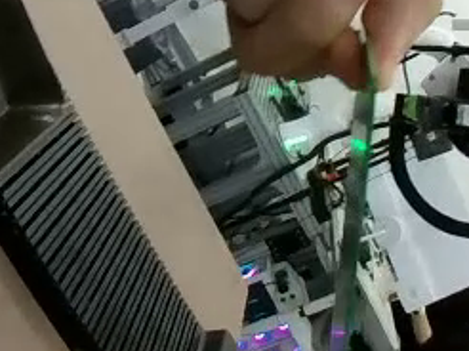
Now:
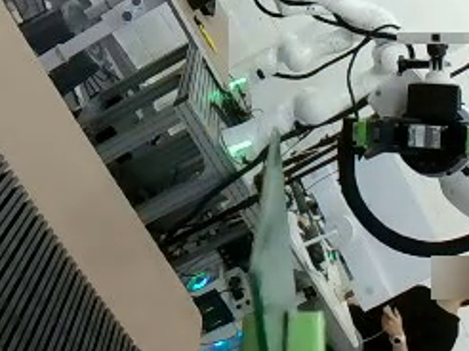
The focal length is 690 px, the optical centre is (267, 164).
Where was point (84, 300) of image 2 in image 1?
[148, 260]
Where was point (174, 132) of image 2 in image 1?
[231, 125]
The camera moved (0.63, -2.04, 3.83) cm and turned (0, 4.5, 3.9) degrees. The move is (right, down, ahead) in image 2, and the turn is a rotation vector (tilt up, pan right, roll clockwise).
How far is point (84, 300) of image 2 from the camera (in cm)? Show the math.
Match in image 1: (148, 260)
Lens distortion: too large to triangulate
Depth by eye ≈ 58.9 cm
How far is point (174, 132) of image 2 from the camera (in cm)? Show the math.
Match in image 1: (231, 125)
Lens distortion: small
Corrected for the turn = (231, 125) rotated by (0, -4.5, -3.9) degrees = (174, 129)
Disparity in y = 129 - 132 = -3 px, too small to triangulate
Depth by eye ≈ 244.8 cm
